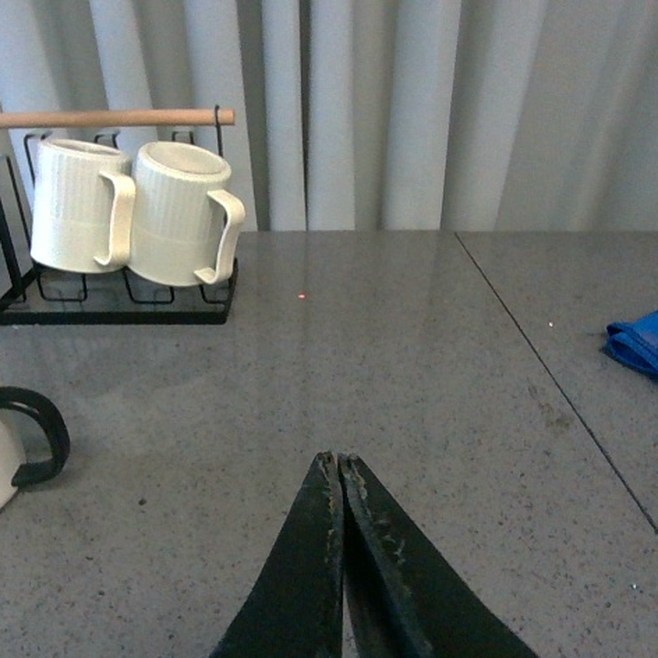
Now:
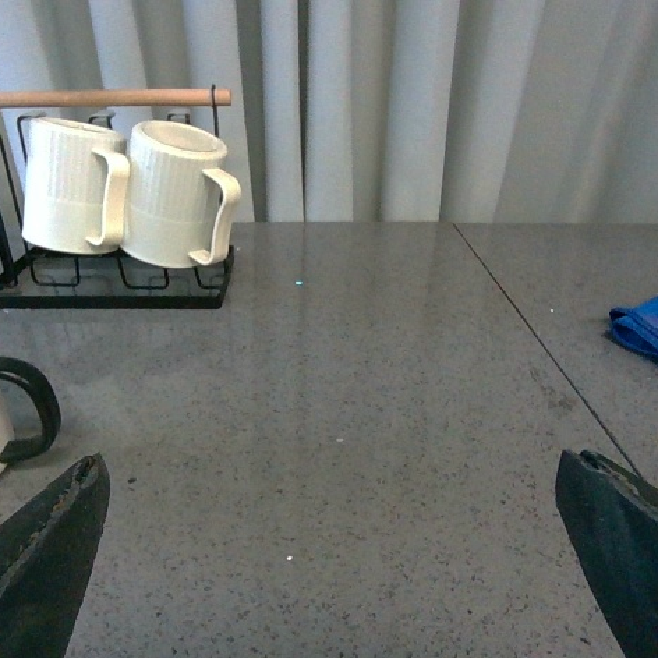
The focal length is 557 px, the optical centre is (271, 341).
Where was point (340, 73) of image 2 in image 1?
[342, 84]
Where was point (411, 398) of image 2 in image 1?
[412, 416]
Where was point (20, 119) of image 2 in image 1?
[27, 137]
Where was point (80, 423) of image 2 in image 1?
[91, 443]
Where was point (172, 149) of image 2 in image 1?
[177, 173]
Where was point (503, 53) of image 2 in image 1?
[504, 63]
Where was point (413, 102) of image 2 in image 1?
[414, 112]
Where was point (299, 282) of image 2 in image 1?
[302, 295]
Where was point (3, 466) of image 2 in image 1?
[15, 489]
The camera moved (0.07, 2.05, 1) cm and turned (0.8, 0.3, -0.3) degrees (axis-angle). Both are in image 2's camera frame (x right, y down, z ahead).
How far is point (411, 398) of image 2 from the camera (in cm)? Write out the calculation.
In image 1: (412, 416)
Lens distortion: small
Without the rotation = (412, 416) rotated by (-0.8, -0.3, 0.3) degrees = (409, 425)
Parallax in y = 425 - 398 = 27 px
Pixels from centre = 425 - 341 = 84 px
Depth = (focal length * move down - pixels from centre * move ahead) / parallax = (557 * 2.05 - 84 * 1) / 27 = (1141.85 - 84) / 27 = 1057.85 / 27 = 39.2 cm
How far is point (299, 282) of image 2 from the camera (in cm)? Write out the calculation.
In image 1: (302, 295)
Lens distortion: small
Without the rotation = (302, 295) rotated by (-0.8, -0.3, 0.3) degrees = (299, 303)
Parallax in y = 303 - 282 = 21 px
Pixels from centre = 303 - 341 = -38 px
Depth = (focal length * move down - pixels from centre * move ahead) / parallax = (557 * 2.05 - (-38) * 1) / 21 = (1141.85 - (-38)) / 21 = 1179.85 / 21 = 56.2 cm
